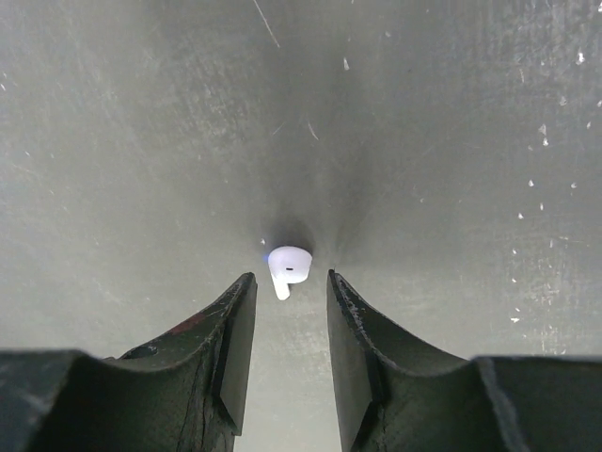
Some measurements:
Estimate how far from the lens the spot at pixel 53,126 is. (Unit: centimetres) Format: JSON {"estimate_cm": 14.8}
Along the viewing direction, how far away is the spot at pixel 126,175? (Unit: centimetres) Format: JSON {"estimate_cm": 15.4}
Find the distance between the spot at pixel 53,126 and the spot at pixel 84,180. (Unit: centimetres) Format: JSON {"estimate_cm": 2.4}
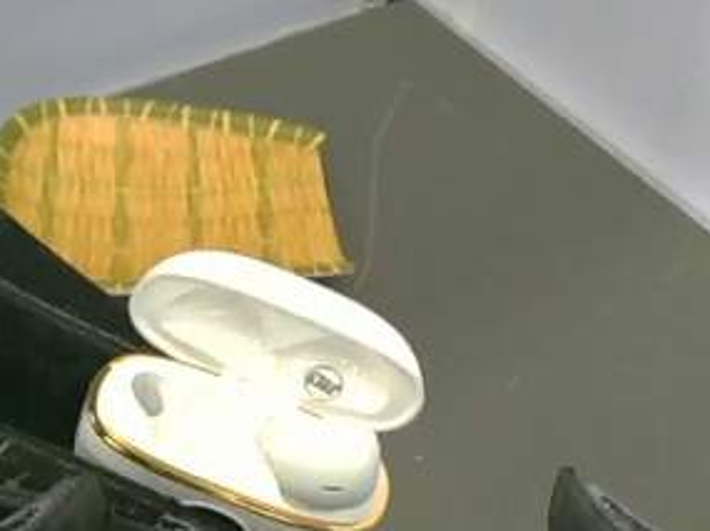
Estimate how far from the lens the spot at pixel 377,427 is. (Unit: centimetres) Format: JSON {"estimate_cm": 17.5}
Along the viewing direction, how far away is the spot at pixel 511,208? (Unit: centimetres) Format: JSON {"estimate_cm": 70.9}
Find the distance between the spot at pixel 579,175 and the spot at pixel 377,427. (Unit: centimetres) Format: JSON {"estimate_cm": 60.7}
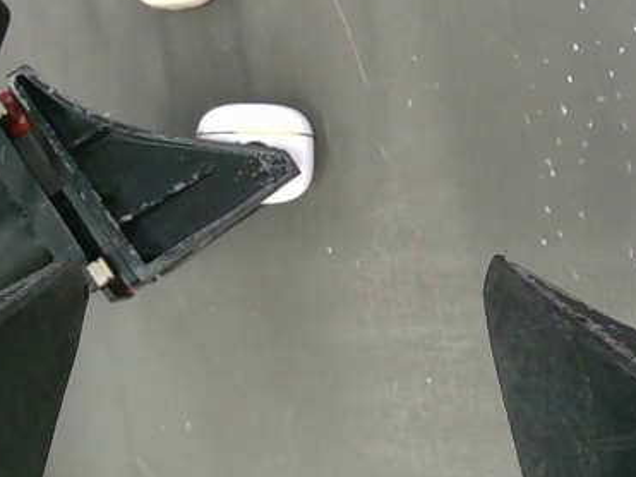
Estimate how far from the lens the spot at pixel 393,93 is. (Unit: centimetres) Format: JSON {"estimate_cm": 29.1}
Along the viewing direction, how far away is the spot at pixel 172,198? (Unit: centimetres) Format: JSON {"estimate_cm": 27.2}
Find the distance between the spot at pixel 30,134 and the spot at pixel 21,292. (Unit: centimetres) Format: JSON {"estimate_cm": 16.1}
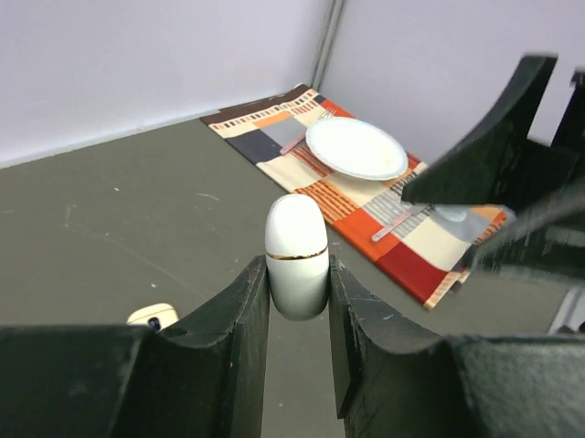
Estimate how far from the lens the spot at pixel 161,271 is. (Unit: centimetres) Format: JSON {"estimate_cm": 46.4}
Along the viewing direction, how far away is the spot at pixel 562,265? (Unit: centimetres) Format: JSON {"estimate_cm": 16.5}
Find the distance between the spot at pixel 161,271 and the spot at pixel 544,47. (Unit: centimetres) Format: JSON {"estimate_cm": 70.3}
